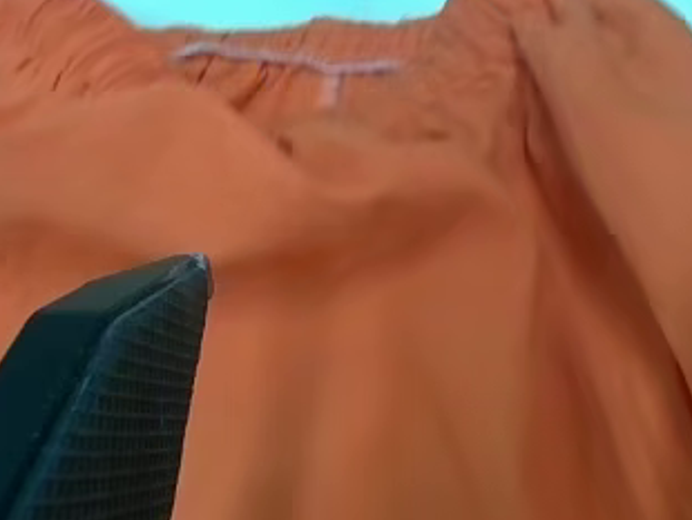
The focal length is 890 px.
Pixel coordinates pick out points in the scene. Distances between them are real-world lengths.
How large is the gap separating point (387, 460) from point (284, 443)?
2.3 cm

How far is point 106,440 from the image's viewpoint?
7.6 centimetres

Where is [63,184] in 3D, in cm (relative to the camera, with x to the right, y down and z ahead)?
(-6.6, -1.8, 21.7)

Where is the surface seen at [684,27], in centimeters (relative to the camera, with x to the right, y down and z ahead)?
(8.5, -5.8, 21.2)

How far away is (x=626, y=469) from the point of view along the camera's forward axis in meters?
0.176

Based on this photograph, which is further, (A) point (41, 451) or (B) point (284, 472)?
(B) point (284, 472)

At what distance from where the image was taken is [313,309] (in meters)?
0.211

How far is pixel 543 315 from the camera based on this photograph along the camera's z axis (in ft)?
0.654

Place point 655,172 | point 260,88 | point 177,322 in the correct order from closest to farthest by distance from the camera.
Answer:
point 177,322 → point 655,172 → point 260,88

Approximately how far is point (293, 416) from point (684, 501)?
8.3cm

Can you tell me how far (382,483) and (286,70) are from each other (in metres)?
0.141

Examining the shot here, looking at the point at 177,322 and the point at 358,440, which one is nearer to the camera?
the point at 177,322

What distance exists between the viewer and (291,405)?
20.0 cm

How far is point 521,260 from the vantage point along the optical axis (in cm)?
20.3

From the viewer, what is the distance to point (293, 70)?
0.902ft

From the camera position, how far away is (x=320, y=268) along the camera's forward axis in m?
0.212

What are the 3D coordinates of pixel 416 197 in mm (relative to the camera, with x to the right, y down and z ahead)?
(17, -15, 205)

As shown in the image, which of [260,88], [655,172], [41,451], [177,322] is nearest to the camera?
[41,451]

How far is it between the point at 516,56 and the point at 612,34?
0.030 m

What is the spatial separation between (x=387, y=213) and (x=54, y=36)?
132 millimetres

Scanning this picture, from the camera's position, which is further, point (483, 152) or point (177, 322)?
point (483, 152)

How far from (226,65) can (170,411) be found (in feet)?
0.672

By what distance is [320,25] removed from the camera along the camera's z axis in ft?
0.930
